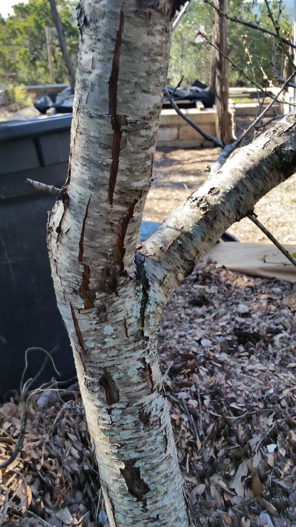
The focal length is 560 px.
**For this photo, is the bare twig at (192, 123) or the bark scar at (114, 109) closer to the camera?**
The bark scar.

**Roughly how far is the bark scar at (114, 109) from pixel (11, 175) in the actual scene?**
10.5 inches.

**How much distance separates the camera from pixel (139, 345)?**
30.6 inches.

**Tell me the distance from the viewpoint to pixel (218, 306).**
43.8 inches.

